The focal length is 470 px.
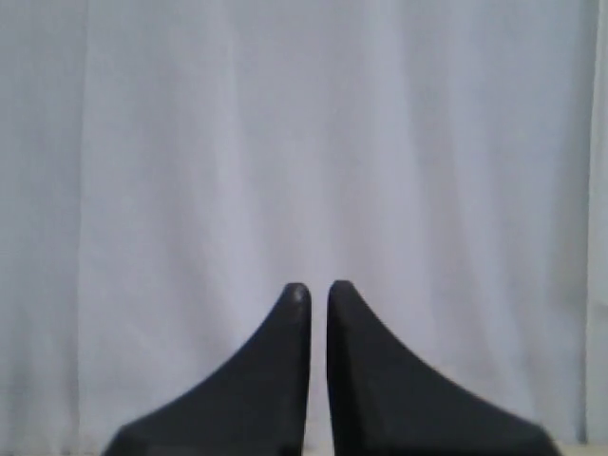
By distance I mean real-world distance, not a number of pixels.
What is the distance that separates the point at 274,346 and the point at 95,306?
723 mm

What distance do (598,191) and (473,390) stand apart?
33.2 centimetres

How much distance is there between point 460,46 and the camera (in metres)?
0.654

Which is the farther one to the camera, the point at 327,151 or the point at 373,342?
the point at 327,151

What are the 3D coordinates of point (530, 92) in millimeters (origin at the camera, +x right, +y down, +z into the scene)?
(314, -161, 653)

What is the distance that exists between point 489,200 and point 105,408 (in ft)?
2.159

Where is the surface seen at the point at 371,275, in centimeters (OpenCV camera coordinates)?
(10.1, 9.9, 68.9)

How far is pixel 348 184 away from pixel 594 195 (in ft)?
1.104

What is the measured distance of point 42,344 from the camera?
734 millimetres

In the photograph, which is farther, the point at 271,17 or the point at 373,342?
the point at 271,17

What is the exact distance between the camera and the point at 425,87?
26.03 inches

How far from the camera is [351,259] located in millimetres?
690

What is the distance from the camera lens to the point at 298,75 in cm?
66.9

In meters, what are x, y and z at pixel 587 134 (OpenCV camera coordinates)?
(0.393, -0.103, 0.653)

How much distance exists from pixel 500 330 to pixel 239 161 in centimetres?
44.9

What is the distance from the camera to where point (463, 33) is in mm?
652

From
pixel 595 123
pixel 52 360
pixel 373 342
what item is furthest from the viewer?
pixel 52 360

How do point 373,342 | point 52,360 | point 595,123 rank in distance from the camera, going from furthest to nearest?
point 52,360 > point 595,123 > point 373,342

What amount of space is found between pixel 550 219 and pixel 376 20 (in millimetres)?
371

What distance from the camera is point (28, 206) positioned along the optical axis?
0.717m

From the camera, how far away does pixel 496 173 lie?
666mm

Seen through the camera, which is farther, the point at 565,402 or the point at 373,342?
the point at 565,402

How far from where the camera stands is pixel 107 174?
0.703 metres
